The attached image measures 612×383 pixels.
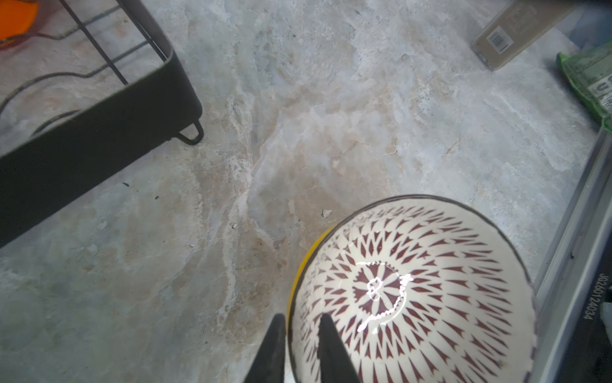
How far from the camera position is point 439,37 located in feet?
0.843

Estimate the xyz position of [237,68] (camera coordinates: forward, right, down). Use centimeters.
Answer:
(20.6, -6.3, -10.5)

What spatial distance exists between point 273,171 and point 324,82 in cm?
9.8

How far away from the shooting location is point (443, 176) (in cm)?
21.7

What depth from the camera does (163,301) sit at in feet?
0.506

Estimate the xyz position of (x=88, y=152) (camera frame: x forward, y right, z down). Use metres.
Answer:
(0.118, -0.116, -0.020)

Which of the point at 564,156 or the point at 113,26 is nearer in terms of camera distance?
the point at 113,26

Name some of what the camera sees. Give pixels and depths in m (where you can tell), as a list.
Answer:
- barcoded box (513,30): 0.226 m
- lattice bowl (420,296): 0.142 m
- green packet (600,79)

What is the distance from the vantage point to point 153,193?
0.556 feet

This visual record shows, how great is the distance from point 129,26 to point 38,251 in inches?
6.99

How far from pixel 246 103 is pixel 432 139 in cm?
18.2

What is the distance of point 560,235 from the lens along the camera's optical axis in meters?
0.223

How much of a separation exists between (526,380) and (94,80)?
0.321m

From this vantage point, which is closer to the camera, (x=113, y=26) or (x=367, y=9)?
(x=113, y=26)

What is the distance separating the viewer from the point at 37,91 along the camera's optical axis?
0.167 metres

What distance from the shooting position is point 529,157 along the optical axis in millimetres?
239

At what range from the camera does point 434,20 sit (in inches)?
10.30

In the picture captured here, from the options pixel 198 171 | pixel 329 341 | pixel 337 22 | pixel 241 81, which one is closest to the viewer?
pixel 329 341
